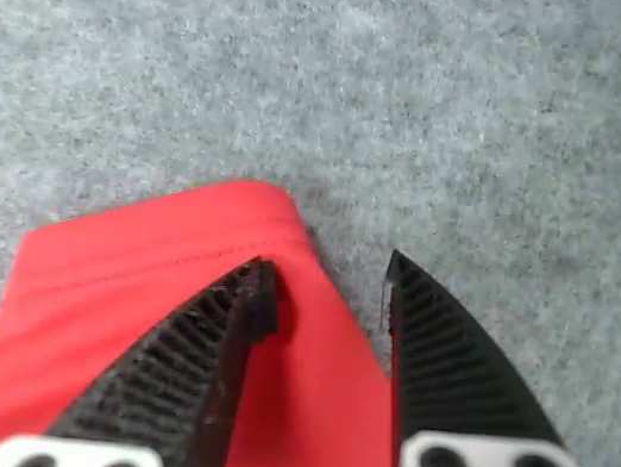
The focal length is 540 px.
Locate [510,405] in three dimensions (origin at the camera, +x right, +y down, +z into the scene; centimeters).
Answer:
(3.2, 2.7, 8.8)

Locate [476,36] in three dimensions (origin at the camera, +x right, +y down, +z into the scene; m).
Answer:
(0.047, -0.056, 0.156)

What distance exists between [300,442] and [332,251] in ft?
0.16

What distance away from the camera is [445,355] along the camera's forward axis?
0.328ft

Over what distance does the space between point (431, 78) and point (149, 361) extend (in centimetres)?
10.8

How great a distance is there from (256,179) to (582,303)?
96mm

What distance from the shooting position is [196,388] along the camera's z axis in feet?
0.31

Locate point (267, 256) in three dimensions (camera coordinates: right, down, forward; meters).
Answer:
(-0.011, 0.006, 0.136)

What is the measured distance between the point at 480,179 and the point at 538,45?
0.141ft

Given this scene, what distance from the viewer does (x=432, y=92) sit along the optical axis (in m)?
0.15

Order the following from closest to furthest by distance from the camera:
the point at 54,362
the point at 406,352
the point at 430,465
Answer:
the point at 430,465 → the point at 406,352 → the point at 54,362

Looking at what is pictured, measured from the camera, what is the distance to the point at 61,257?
13.8cm

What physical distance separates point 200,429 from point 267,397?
0.05 meters

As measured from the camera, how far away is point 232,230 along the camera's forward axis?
5.39 inches

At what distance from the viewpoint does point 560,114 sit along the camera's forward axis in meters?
0.16

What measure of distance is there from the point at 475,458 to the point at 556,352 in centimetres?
8.5

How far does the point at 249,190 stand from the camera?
141 mm

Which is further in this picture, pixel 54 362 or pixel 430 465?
pixel 54 362

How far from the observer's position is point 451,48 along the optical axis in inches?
6.10

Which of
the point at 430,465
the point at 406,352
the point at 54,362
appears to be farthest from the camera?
the point at 54,362

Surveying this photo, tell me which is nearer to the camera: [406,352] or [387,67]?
[406,352]

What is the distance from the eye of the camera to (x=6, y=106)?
146 mm

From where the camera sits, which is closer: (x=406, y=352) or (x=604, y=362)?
(x=406, y=352)
